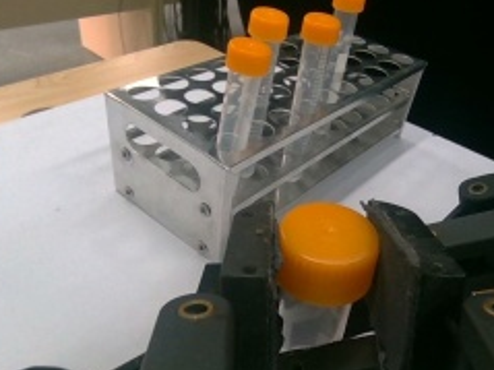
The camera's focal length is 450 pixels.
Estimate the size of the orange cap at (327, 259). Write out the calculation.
Real size ≈ 2.3 cm
Edge pixels: (325, 305), (330, 204)
Size in the image = √((330 - 325)² + (305 - 204)²) = 101 px
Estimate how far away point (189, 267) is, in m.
0.272
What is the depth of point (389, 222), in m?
0.094
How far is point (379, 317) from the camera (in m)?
0.091
